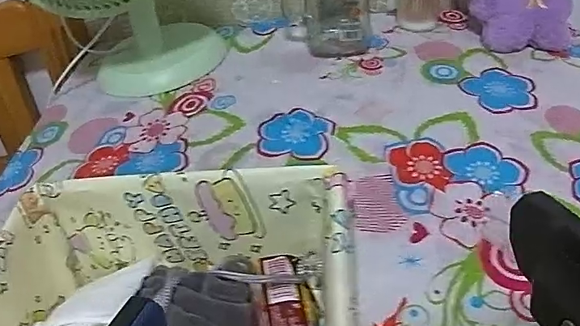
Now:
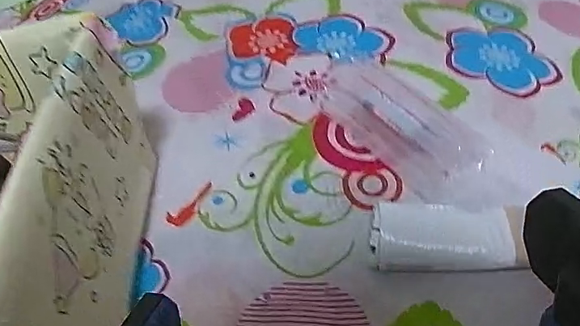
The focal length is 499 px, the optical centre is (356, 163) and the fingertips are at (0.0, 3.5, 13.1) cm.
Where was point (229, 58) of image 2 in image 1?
[395, 183]
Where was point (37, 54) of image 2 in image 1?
[278, 194]
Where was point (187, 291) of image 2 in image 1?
out of view
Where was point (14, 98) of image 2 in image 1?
[246, 225]
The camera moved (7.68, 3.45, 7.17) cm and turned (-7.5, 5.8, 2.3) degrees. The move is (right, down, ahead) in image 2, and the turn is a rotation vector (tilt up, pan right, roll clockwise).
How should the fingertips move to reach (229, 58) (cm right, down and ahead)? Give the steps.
Same point in image 1: (395, 183)
Lens distortion: small
Without the rotation = (395, 183) rotated by (7.5, -5.8, -2.3) degrees = (344, 117)
Disparity in x = 344 - 229 = 115 px
Pixels from centre = 344 - 356 = -12 px
Depth = (focal length · move right - pixels from centre · move ahead) / disparity = (499 · 7.68 - (-12) · 7.17) / 115 = (3832.32 - (-86.04)) / 115 = 3918.36 / 115 = 34.1 cm
Right of the camera ≈ -9.1 cm
Down from the camera ≈ -7.5 cm
From the fingertips = (right, down, depth) - fingertips = (-9.1, -7.5, 34.1) - (0.0, 3.5, 13.1) = (-9.1, -11.0, 21.0) cm
Between the fingers? no
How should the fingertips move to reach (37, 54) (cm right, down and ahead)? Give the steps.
Same point in image 1: (278, 194)
Lens distortion: too large to triangulate
Depth ≈ 19.1 cm
Right of the camera ≈ -14.7 cm
Down from the camera ≈ -5.0 cm
From the fingertips = (right, down, depth) - fingertips = (-14.7, -5.0, 19.1) - (0.0, 3.5, 13.1) = (-14.7, -8.5, 6.0) cm
Between the fingers? no
